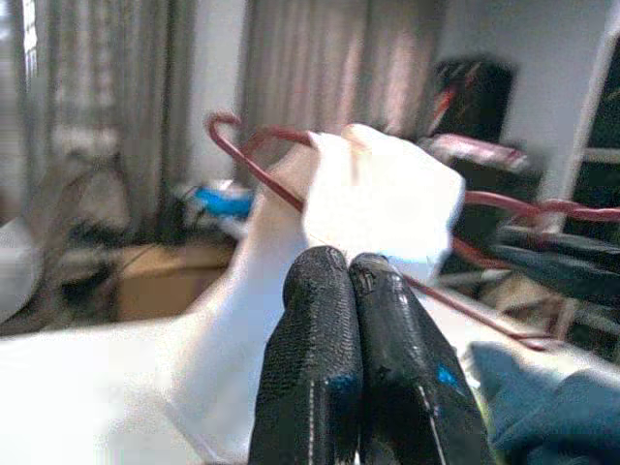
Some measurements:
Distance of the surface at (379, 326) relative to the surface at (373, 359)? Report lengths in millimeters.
6

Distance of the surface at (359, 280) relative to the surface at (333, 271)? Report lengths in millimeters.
6

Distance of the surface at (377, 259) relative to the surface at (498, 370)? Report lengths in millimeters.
498

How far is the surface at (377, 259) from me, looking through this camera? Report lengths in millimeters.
90

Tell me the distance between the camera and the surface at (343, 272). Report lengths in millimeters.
80

